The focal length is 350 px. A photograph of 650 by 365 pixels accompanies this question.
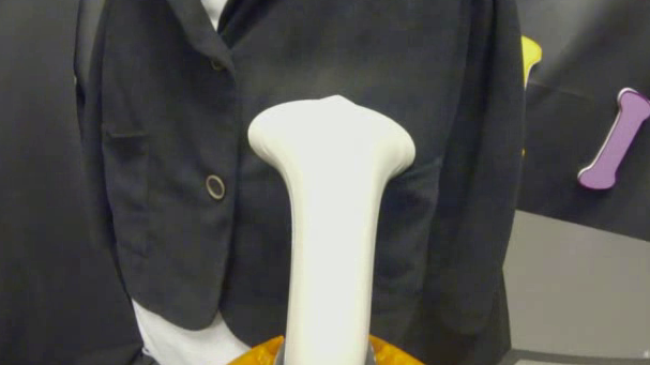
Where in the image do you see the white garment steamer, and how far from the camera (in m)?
[331,241], 0.133 m

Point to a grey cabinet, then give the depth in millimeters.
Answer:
[609,316], 220 millimeters

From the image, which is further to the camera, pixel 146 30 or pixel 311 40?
pixel 146 30

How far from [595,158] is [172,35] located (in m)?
0.826

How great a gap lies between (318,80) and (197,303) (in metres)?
0.270

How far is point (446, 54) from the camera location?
23.1cm

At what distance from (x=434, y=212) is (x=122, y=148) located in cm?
31.4

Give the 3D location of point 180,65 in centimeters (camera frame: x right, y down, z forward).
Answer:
(-12.9, -12.2, 27.5)

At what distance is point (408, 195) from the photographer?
9.92 inches

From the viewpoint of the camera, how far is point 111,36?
0.970ft

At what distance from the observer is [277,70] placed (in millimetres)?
258

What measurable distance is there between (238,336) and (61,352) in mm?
1095

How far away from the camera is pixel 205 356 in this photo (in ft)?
1.140

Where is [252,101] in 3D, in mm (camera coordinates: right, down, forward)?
(-59, -76, 269)

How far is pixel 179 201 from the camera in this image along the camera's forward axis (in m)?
0.304

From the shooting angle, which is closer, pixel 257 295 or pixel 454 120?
pixel 454 120

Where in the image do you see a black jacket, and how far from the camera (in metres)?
[299, 91], 0.256 metres

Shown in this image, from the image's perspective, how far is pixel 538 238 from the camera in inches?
14.69

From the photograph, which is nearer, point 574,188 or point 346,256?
point 346,256

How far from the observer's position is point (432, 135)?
0.245m
